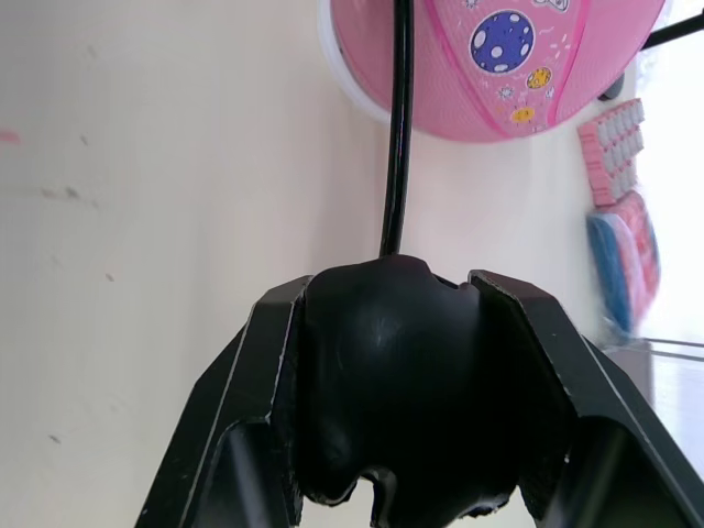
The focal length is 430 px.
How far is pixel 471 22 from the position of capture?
0.585 feet

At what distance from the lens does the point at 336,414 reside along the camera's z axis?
68mm

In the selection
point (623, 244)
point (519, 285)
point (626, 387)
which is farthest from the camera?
point (623, 244)

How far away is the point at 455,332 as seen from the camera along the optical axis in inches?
2.94

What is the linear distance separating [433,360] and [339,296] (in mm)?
20

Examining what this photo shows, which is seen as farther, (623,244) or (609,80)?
(623,244)

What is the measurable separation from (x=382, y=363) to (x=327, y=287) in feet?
0.060

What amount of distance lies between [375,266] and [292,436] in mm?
34

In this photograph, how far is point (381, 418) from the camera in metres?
0.068

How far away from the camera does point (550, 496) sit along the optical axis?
0.061m

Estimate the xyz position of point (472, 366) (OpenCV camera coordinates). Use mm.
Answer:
(20, 19, 73)

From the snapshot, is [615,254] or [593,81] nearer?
[593,81]

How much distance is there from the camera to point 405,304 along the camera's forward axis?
0.075 meters

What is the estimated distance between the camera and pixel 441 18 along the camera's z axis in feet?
0.595

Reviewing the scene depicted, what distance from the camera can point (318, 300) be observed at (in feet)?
0.258

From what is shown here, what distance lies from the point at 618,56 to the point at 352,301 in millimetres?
205

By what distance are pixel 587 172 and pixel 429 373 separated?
1.741ft

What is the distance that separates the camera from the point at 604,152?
516 mm

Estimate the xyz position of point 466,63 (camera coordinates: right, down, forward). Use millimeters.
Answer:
(51, -87, 192)

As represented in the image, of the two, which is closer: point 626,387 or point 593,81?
point 626,387

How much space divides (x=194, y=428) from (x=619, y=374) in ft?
0.198

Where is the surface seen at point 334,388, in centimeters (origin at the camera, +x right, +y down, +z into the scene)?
(-0.3, 2.1, 6.9)

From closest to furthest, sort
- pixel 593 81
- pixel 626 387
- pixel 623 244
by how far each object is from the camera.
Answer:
1. pixel 626 387
2. pixel 593 81
3. pixel 623 244
